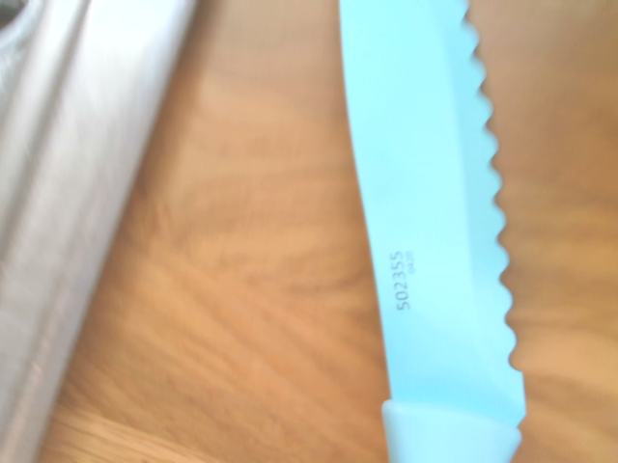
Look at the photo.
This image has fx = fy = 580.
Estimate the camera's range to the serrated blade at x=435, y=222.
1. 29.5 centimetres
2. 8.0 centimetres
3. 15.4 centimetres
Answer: 3
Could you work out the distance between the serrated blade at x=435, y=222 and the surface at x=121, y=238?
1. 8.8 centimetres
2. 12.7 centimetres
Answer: 1
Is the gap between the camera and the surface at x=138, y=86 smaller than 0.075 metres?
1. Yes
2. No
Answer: 2
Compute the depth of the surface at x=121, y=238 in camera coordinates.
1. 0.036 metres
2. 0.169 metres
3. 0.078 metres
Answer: 2
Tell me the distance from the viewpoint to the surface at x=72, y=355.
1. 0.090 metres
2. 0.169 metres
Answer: 2
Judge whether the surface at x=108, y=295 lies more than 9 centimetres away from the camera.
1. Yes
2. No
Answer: 1
